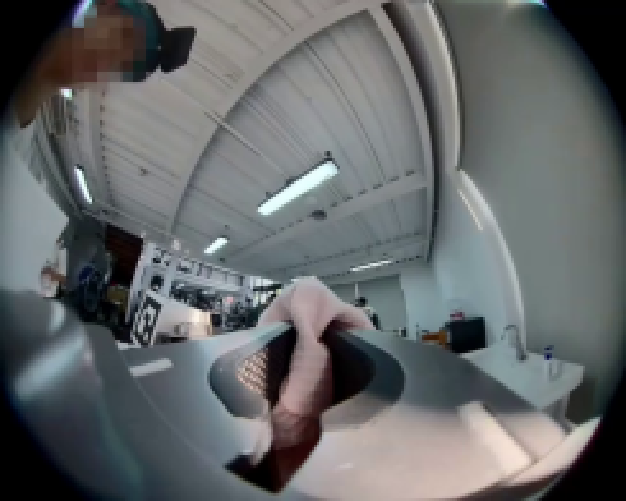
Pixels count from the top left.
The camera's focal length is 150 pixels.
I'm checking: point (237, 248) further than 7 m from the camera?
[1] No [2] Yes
1

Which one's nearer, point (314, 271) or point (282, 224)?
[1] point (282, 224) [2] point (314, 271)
1

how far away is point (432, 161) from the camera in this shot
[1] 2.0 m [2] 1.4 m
2

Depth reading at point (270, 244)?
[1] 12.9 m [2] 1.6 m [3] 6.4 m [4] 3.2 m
4

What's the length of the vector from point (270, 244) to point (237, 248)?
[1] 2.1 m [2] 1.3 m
2

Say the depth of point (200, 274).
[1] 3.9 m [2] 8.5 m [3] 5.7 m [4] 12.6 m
1

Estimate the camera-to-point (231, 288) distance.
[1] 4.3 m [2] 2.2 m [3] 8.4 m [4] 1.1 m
1

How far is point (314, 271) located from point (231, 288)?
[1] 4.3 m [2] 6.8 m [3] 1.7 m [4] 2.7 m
4

